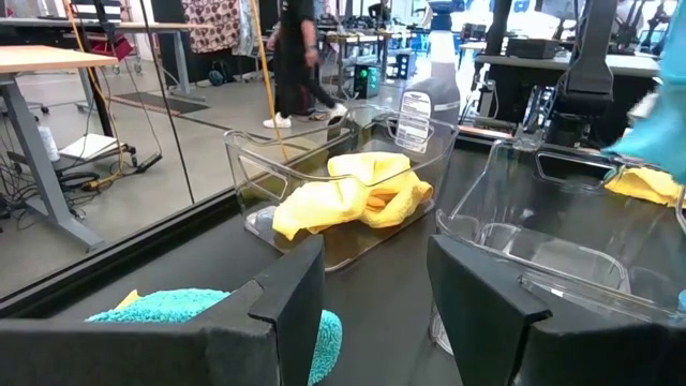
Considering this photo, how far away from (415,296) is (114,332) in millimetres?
304

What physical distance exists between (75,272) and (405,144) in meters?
0.501

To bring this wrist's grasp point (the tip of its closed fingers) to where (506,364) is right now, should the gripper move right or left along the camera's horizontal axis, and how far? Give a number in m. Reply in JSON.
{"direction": "right", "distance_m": 0.020}

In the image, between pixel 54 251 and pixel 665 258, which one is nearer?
pixel 665 258

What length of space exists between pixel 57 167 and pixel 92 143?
0.405 meters

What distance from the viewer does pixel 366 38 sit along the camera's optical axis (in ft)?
15.024

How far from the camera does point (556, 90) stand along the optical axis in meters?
0.591

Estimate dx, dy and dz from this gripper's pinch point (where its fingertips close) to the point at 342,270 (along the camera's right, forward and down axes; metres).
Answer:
(-0.014, 0.236, 0.055)

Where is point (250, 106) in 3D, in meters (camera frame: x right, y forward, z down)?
(-1.261, 4.568, -1.183)

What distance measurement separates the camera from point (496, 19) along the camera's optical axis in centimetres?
102.0

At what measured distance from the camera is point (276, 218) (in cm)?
35.9

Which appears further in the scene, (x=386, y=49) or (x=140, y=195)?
(x=386, y=49)

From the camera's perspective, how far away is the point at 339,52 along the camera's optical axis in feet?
15.229

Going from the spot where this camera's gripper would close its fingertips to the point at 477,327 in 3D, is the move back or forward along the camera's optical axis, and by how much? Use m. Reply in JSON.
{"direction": "back", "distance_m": 0.035}

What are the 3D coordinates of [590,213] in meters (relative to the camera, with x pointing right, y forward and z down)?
(0.331, 0.466, 0.024)

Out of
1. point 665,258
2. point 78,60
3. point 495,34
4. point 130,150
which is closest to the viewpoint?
point 665,258

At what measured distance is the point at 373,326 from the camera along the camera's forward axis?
0.924 feet

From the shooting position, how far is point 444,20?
1.796 feet

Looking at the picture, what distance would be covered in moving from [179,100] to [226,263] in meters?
4.988

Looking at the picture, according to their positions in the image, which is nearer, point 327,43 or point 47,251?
point 47,251

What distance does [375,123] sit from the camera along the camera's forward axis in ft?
2.459

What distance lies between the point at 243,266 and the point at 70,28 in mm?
2831

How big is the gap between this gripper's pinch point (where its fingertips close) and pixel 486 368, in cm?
4.5

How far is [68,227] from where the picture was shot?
73.88 inches

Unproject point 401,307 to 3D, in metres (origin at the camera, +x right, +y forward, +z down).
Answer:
(0.048, 0.302, 0.097)

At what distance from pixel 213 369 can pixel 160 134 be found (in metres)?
3.882

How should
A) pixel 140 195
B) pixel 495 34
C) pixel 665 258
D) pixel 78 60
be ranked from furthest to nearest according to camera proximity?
1. pixel 140 195
2. pixel 78 60
3. pixel 495 34
4. pixel 665 258
